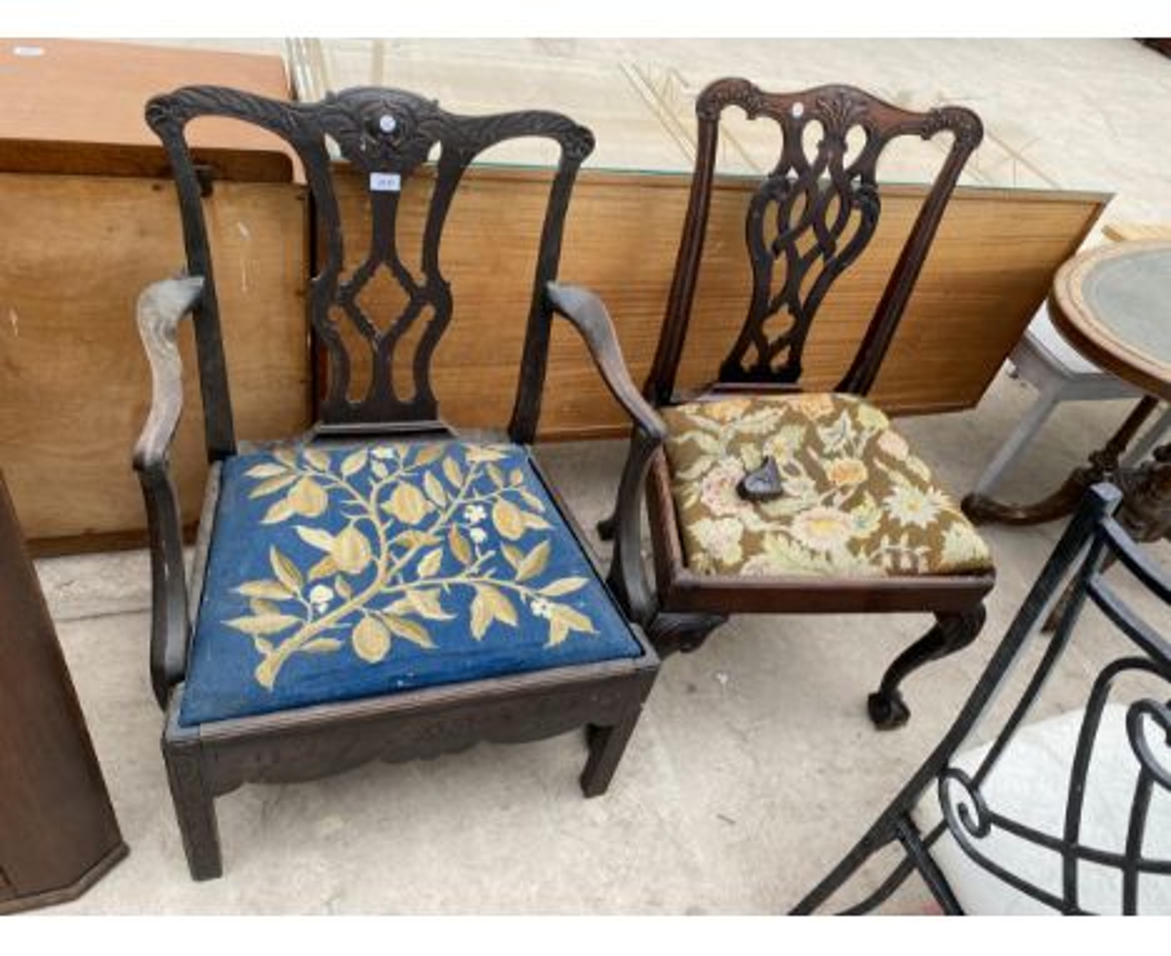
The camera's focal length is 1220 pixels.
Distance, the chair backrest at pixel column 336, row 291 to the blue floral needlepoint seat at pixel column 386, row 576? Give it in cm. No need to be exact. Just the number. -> 37
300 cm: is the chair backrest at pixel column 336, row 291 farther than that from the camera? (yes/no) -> No.
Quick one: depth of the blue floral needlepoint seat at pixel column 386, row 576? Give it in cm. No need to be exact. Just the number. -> 143
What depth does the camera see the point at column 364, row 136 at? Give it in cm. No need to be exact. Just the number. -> 143
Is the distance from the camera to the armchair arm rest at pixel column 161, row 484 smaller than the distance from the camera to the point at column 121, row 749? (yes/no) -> Yes.
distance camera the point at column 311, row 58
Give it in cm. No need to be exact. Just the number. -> 184
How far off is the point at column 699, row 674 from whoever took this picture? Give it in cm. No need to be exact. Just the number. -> 191
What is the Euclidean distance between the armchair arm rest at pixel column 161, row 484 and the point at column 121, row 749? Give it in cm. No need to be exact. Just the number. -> 55
